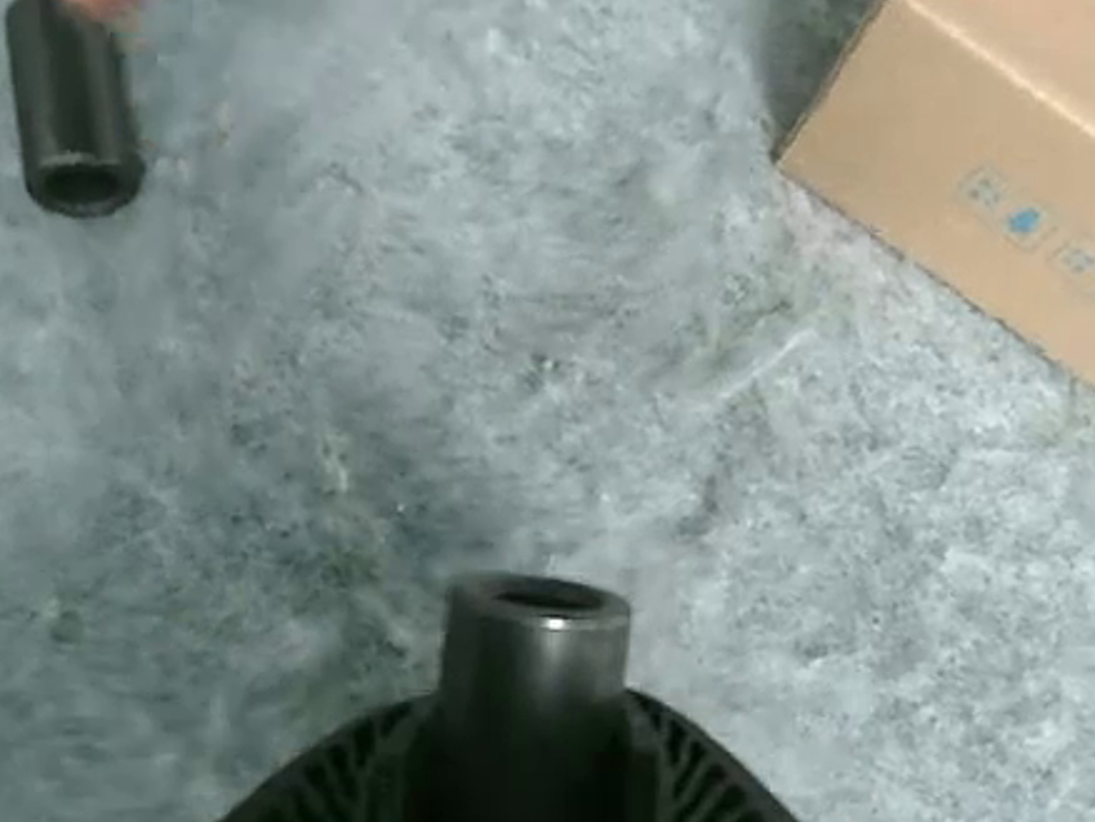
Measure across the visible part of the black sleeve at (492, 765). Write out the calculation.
Real size: about 2.2 cm
Endpoints: (412, 761), (624, 774)
Size in the image = sqrt((624 - 412)^2 + (774 - 761)^2) = 212 px
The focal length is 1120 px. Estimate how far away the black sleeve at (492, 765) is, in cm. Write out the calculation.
Depth = focal length * real size / size in the image = 1120 * 2.2 / 212 = 11.6 cm
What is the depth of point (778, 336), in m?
0.23
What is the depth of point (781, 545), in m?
0.21
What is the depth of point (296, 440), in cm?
19.0
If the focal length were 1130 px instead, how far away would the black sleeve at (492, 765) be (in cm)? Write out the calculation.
Depth = focal length * real size / size in the image = 1130 * 2.2 / 212 = 11.7 cm
